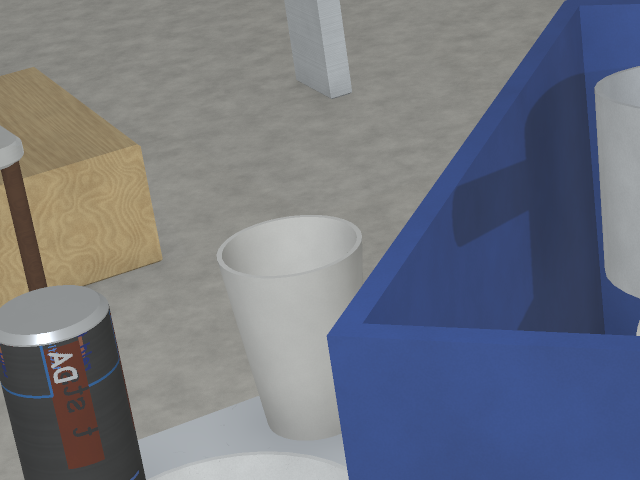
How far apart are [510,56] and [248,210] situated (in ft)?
3.004

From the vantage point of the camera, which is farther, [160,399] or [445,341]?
[160,399]

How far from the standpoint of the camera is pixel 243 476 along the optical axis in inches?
35.14

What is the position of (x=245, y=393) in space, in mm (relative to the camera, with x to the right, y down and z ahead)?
(-115, 237, 2606)

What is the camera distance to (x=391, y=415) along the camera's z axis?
0.632 meters

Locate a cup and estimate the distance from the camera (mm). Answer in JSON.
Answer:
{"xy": [293, 313], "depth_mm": 942}

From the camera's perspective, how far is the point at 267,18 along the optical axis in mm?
4424

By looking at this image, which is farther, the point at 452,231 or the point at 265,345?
the point at 265,345

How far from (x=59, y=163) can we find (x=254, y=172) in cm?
56.9

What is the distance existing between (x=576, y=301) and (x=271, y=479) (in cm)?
20.6

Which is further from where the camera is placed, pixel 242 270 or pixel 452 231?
pixel 242 270

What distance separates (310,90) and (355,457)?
3237 millimetres

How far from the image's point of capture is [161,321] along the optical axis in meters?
2.876

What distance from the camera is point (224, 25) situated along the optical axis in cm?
442.0

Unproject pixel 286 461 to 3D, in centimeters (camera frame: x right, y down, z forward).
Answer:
(-1.8, 11.6, 88.7)

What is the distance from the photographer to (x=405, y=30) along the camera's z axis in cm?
416.6

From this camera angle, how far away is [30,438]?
914 mm

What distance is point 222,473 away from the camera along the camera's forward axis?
89.3 centimetres
